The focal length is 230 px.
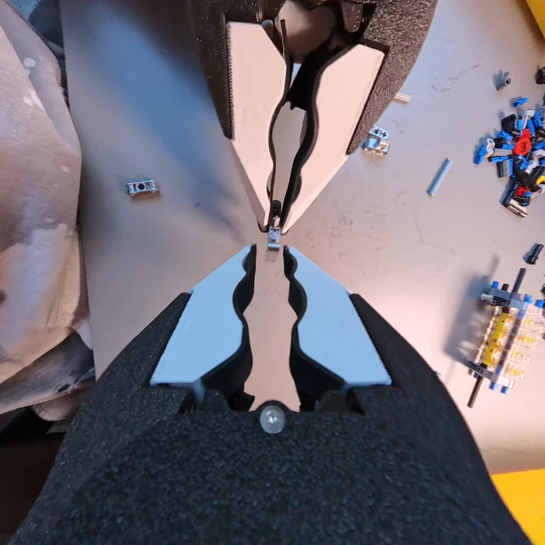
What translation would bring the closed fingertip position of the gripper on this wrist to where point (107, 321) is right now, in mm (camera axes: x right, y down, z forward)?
(-139, 56, 40)

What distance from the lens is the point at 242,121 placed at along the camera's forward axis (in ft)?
0.360

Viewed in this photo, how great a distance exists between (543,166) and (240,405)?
383 mm

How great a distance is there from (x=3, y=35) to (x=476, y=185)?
372 millimetres

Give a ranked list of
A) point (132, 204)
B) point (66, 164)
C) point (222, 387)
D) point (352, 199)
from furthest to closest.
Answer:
point (352, 199) → point (132, 204) → point (66, 164) → point (222, 387)

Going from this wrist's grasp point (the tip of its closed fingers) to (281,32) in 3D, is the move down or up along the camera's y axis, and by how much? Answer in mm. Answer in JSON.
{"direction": "up", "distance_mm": 87}

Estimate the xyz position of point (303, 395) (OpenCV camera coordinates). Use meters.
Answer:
(0.031, 0.121, 0.225)

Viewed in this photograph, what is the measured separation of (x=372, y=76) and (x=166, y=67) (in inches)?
6.82

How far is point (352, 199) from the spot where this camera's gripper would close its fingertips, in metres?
0.113

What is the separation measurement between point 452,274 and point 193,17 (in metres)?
0.283

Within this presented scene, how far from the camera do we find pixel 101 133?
180 millimetres

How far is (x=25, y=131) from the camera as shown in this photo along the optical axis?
0.129m

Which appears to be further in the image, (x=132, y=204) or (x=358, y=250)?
(x=358, y=250)

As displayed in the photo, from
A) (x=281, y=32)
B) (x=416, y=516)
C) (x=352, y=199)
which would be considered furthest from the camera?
(x=352, y=199)

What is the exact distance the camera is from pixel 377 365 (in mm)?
68

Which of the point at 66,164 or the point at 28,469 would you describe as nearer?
the point at 66,164

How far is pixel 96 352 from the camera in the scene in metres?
0.193

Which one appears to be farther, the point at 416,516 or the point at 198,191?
the point at 198,191

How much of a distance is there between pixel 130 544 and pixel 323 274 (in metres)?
0.096

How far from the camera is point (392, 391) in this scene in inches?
2.43

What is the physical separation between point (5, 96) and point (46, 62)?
69 millimetres

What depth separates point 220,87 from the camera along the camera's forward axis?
0.100 meters

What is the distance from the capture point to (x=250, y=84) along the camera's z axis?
100 millimetres

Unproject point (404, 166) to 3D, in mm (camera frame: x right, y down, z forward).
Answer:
(128, -102, 221)

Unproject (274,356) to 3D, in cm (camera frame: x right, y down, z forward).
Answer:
(0.2, 8.0, 21.8)

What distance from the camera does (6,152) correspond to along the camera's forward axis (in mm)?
126

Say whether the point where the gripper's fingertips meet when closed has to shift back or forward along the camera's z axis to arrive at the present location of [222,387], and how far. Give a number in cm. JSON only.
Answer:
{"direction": "back", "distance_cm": 8.4}
